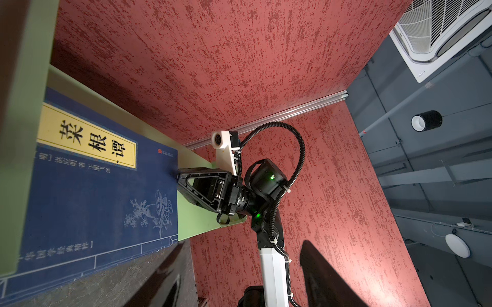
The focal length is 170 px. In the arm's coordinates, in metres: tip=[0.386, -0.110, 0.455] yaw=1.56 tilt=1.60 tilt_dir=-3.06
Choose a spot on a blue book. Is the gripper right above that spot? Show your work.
Blue book: at (101, 215)
Where the gripper would land: (56, 301)
Offset right in the image ≈ -0.023 m, ignoring height (the point only appears right of the landing spot because of the viewpoint)
Offset up in the image ≈ 0.050 m
Image right, in the arm's axes = (cos(yaw), sin(yaw)) = (cos(1.56), sin(1.56)) = (0.011, 1.000)
Image up, in the arm's axes = (-sin(yaw), cos(yaw)) = (-1.000, 0.011)
Move = offset right × image right + offset up × image up = -0.023 × (0.011, 1.000) + 0.050 × (-1.000, 0.011) = (-0.050, -0.022) m
New position = tip + move = (0.386, -0.110) + (-0.050, -0.022) = (0.336, -0.132) m
Distance to move = √((-0.050)² + (-0.022)²) = 0.055 m
Lined up (within 0.02 m)? 0.055 ≥ 0.02, so no
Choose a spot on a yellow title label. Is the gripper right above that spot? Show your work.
Yellow title label: at (65, 132)
Where the gripper would land: (56, 301)
Offset right in the image ≈ -0.090 m, ignoring height (the point only appears right of the landing spot because of the viewpoint)
Offset up in the image ≈ 0.062 m
Image right, in the arm's axes = (cos(yaw), sin(yaw)) = (cos(1.56), sin(1.56)) = (0.011, 1.000)
Image up, in the arm's axes = (-sin(yaw), cos(yaw)) = (-1.000, 0.011)
Move = offset right × image right + offset up × image up = -0.090 × (0.011, 1.000) + 0.062 × (-1.000, 0.011) = (-0.063, -0.089) m
New position = tip + move = (0.386, -0.110) + (-0.063, -0.089) = (0.323, -0.199) m
Distance to move = √((-0.063)² + (-0.089)²) = 0.109 m
Lined up (within 0.02 m)? 0.109 ≥ 0.02, so no
